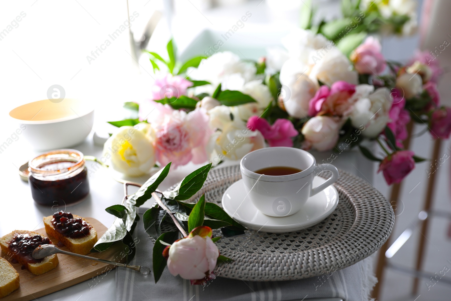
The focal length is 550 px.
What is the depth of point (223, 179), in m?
0.790
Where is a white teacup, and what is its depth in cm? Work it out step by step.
Location: (282, 186)
Opposite edges: (243, 181), (337, 177)
Span in the image = √((337 - 243)² + (181 - 177)²) = 94 px
Physical span ≈ 11.8 cm
Distance = focal length × physical span / span in the image = 550 × 11.8 / 94 = 69.0 cm
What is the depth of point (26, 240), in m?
0.666
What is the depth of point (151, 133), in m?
0.858
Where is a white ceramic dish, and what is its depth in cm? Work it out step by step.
Location: (279, 223)
Opposite edges: (224, 210), (336, 207)
Span in the image = √((336 - 224)² + (210 - 207)²) = 112 px
Physical span ≈ 14.3 cm
Distance = focal length × physical span / span in the image = 550 × 14.3 / 112 = 70.2 cm
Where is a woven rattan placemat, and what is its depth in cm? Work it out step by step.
Location: (311, 243)
Opposite edges: (217, 244), (392, 224)
Span in the image = √((392 - 217)² + (244 - 224)²) = 176 px
Physical span ≈ 20.7 cm
Distance = focal length × physical span / span in the image = 550 × 20.7 / 176 = 64.7 cm
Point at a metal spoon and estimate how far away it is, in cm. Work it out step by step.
Location: (54, 250)
Opposite edges: (35, 249), (149, 270)
Span in the image = √((149 - 35)² + (270 - 249)²) = 116 px
Physical span ≈ 13.6 cm
Distance = focal length × physical span / span in the image = 550 × 13.6 / 116 = 64.5 cm
